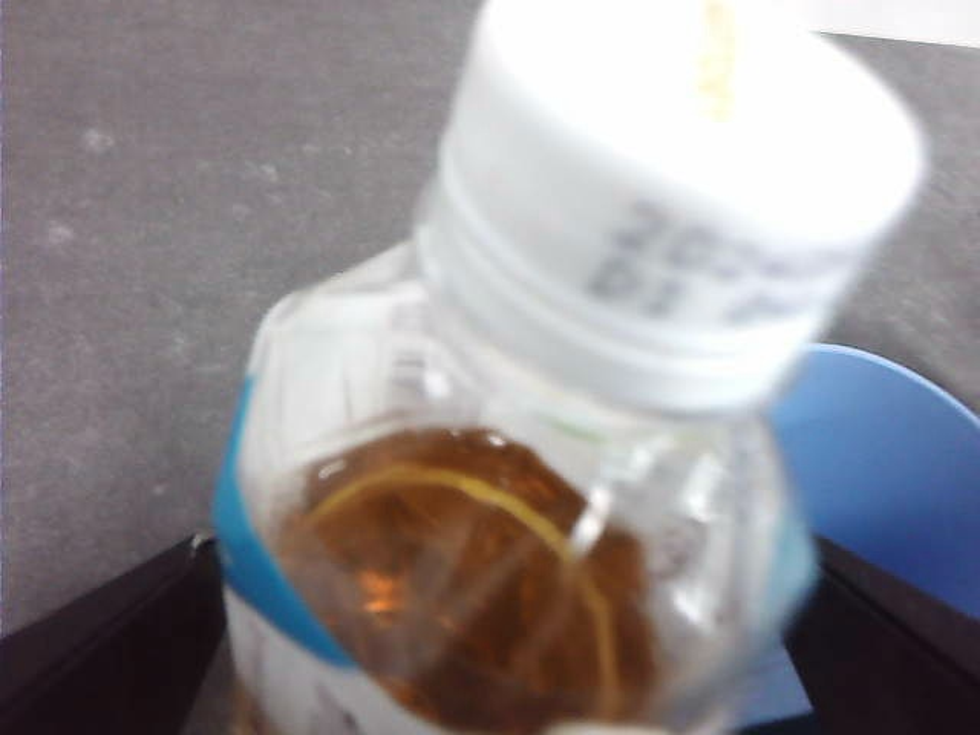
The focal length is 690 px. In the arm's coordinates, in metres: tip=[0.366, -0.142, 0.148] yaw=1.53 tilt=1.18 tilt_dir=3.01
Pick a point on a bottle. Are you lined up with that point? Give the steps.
Bottle: pixel (506, 513)
Where the gripper would land if lowered vertically: (504, 543)
Gap right in the picture ≈ 0.000 m
Gap up in the picture ≈ 0.007 m
Picture right, in the arm's axes = (cos(yaw), sin(yaw)) = (cos(1.53), sin(1.53)) = (0.041, 0.999)
Picture up, in the arm's axes = (-sin(yaw), cos(yaw)) = (-0.999, 0.041)
Move = gap right × picture right + gap up × picture up = 0.000 × (0.041, 0.999) + 0.007 × (-0.999, 0.041) = (-0.007, 0.000) m
Target = tip + move = (0.366, -0.142) + (-0.007, 0.000) = (0.359, -0.142) m
Length of the move = √((-0.007)² + 0.000²) = 0.007 m
Lined up (within 0.02 m)? 0.007 < 0.02, so yes
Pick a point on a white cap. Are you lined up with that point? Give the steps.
White cap: pixel (671, 176)
Where the gripper would land if lowered vertically: (504, 543)
Gap right in the picture ≈ 0.100 m
Gap up in the picture ≈ 0.260 m
Picture right, in the arm's axes = (cos(yaw), sin(yaw)) = (cos(1.53), sin(1.53)) = (0.041, 0.999)
Picture up, in the arm's axes = (-sin(yaw), cos(yaw)) = (-0.999, 0.041)
Move = gap right × picture right + gap up × picture up = 0.100 × (0.041, 0.999) + 0.260 × (-0.999, 0.041) = (-0.256, 0.111) m
Target = tip + move = (0.366, -0.142) + (-0.256, 0.111) = (0.110, -0.031) m
Length of the move = √((-0.256)² + 0.111²) = 0.279 m
Lined up (within 0.02 m)? 0.279 ≥ 0.02, so no
